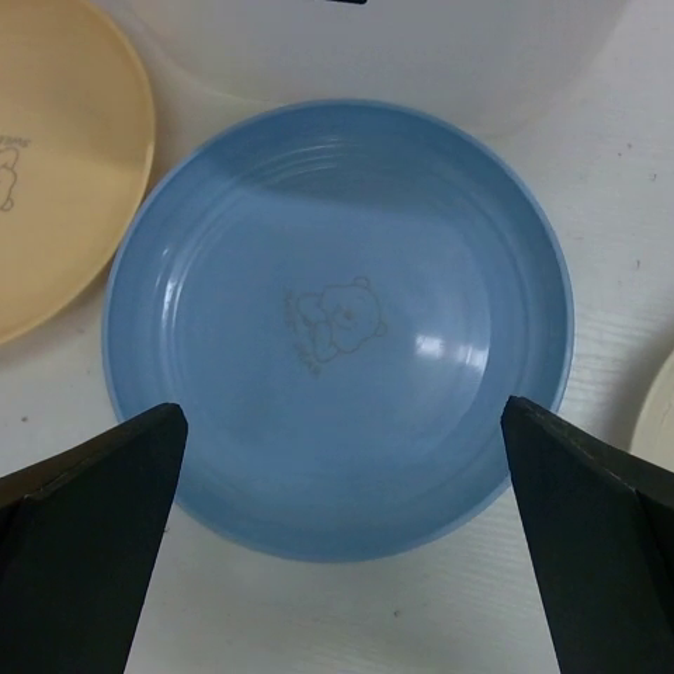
the cream plate seen at (32, 104) less than 0.17 meters from the end effector fingertips
(yes/no)

No

How far is the blue plate seen at (339, 284) laterally from where the fingertips are (m)?

left: 0.005

Determine the axial distance between the fingertips and the blue plate seen at (339, 284). Answer in m. Just the number.

0.106

